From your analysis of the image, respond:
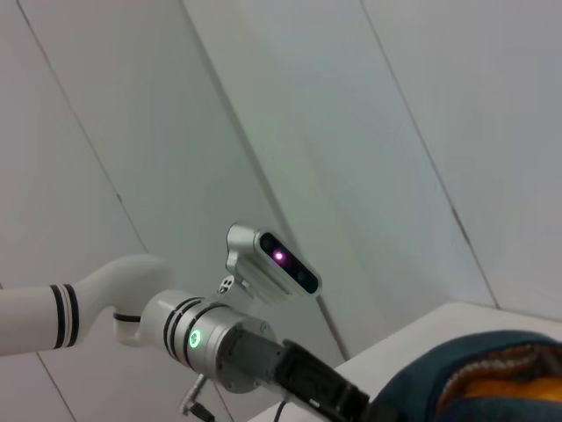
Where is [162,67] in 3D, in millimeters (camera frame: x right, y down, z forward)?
(-334, -389, 1432)

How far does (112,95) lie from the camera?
1.424 m

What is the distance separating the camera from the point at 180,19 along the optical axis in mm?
1426

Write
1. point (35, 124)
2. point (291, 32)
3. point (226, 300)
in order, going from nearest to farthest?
point (226, 300) → point (291, 32) → point (35, 124)

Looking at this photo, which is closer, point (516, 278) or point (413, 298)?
point (516, 278)

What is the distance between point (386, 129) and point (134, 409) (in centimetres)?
116.3

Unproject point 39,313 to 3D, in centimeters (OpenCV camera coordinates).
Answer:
(-23.4, 9.5, 50.8)

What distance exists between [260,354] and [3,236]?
123.0 cm

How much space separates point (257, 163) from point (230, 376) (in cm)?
98.5

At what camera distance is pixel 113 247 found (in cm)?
145.9

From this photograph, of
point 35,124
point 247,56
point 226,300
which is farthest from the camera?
point 35,124

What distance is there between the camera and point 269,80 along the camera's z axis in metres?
1.058

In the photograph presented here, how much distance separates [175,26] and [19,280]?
2.609ft

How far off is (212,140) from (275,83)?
18.40 inches

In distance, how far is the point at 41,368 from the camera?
1.466m

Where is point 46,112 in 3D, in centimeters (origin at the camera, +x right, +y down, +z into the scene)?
(-62.9, -26.4, 140.7)

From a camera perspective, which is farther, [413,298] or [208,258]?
[208,258]

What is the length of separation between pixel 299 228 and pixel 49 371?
797 millimetres

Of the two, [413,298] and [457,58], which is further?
[413,298]

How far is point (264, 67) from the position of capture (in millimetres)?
1044

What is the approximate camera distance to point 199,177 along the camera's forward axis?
146.9 centimetres

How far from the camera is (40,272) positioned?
144.2 centimetres

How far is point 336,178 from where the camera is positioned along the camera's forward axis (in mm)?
972
